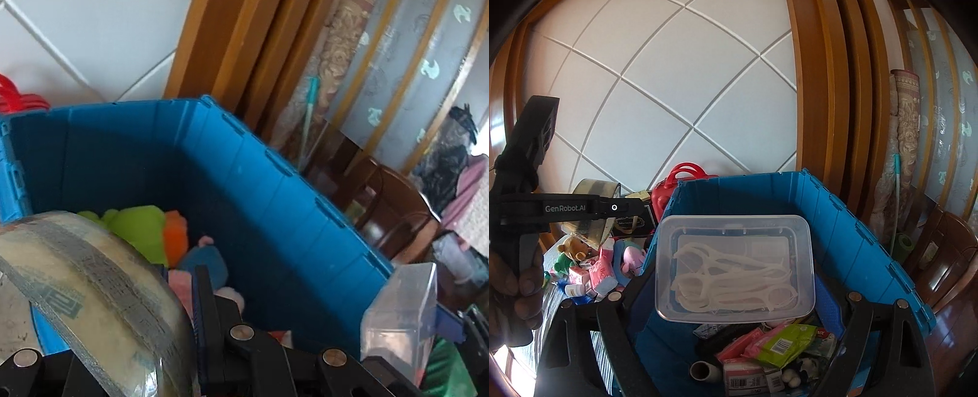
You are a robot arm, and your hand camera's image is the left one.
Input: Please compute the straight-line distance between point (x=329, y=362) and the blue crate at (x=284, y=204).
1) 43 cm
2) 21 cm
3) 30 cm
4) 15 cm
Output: 1)
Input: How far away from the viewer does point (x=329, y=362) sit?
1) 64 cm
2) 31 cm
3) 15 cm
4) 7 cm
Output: 4)
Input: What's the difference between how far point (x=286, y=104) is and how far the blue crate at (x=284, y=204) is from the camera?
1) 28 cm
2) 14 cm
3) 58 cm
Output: 3)
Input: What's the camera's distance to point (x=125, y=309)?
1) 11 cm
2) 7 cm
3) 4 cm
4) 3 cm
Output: 2)
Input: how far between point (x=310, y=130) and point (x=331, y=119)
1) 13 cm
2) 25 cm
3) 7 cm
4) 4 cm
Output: 2)
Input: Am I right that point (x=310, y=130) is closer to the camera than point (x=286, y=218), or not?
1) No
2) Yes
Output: 1)
